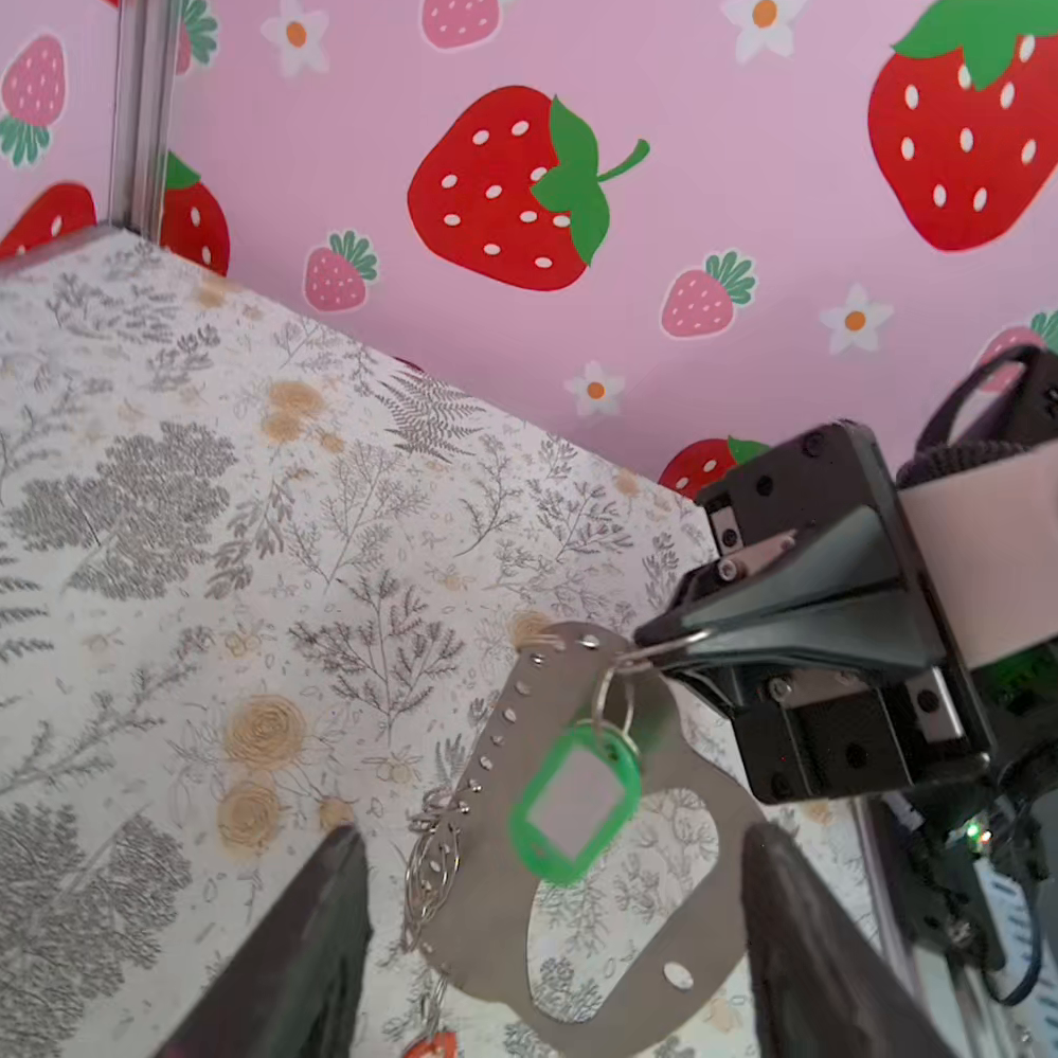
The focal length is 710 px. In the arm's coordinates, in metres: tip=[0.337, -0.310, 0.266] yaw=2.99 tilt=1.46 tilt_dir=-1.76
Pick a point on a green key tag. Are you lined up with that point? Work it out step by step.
Green key tag: pixel (580, 800)
Going straight down, the gripper lands: below the image
Gap right in the image ≈ 0.022 m
Gap up in the image ≈ 0.042 m
Image right, in the arm's axes = (cos(yaw), sin(yaw)) = (cos(2.99), sin(2.99)) = (-0.989, 0.151)
Image up, in the arm's axes = (-sin(yaw), cos(yaw)) = (-0.151, -0.989)
Move = gap right * image right + gap up * image up = 0.022 * (-0.989, 0.151) + 0.042 * (-0.151, -0.989) = (-0.028, -0.038) m
Target = tip + move = (0.337, -0.310) + (-0.028, -0.038) = (0.309, -0.348) m
Distance to move = sqrt((-0.028)^2 + (-0.038)^2) = 0.047 m
Lined up (within 0.02 m)? 0.047 >= 0.02, so no
